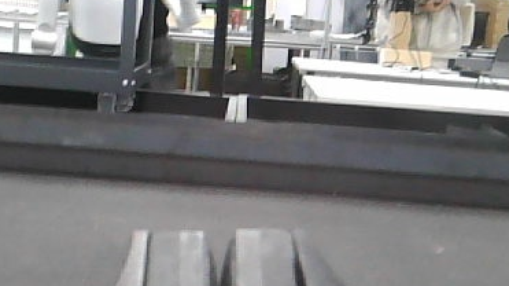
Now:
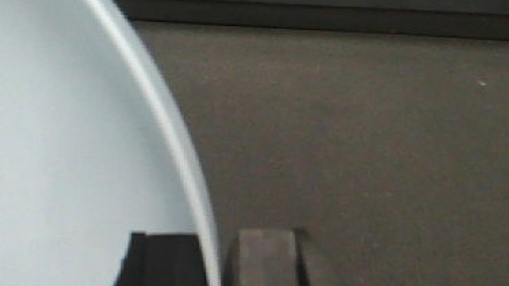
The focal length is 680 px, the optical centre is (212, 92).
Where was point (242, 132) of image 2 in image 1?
out of view
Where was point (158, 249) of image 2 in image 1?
on the gripper
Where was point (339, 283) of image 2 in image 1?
on the gripper
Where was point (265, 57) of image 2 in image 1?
[194, 215]
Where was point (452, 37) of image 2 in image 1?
[398, 201]
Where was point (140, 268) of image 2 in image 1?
on the gripper
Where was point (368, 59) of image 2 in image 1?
[310, 220]
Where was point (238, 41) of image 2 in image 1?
[163, 198]
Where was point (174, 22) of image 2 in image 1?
[93, 177]
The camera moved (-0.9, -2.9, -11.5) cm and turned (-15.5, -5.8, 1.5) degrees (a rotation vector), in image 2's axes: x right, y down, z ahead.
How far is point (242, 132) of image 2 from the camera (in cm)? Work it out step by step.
Same point in image 1: out of view, so can't triangulate
Depth by eye ≈ 75.6 cm
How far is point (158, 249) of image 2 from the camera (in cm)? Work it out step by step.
Same point in image 1: it moves with the camera, so can't triangulate
Depth by eye ≈ 10.0 cm
